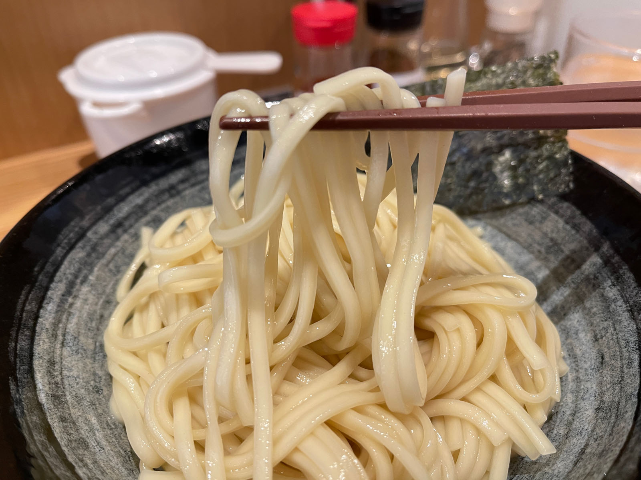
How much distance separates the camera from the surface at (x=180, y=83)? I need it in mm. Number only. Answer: 307
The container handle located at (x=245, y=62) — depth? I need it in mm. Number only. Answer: 329
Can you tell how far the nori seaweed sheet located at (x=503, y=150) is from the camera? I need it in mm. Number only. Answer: 276
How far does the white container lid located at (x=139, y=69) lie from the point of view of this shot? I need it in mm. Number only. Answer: 307
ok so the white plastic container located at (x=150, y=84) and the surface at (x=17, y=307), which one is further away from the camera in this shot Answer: white plastic container located at (x=150, y=84)
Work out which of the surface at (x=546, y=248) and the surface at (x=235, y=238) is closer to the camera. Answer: surface at (x=235, y=238)
